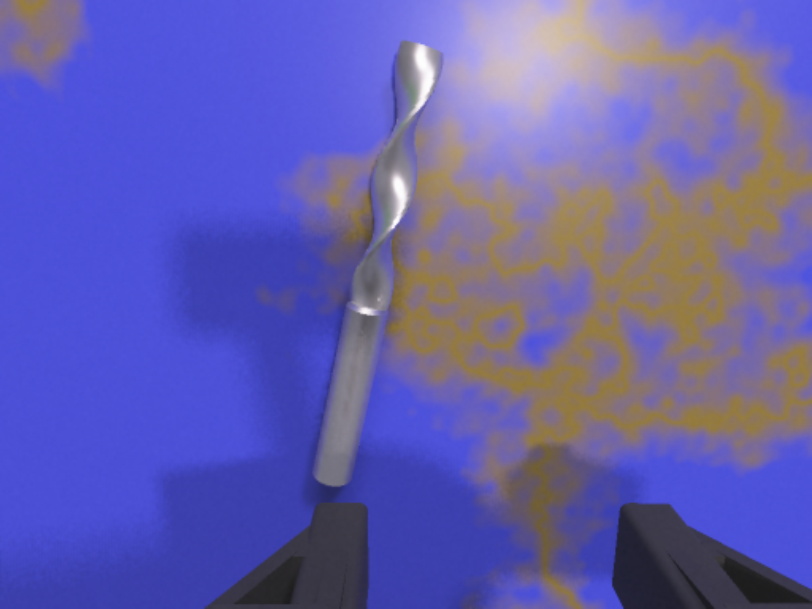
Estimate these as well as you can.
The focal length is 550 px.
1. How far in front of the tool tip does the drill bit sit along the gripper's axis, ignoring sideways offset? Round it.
Approximately 3 cm.
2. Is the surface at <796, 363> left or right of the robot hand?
Right.
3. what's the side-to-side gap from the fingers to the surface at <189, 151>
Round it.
6 cm to the left.
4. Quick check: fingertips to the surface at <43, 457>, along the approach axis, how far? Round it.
Approximately 4 cm.
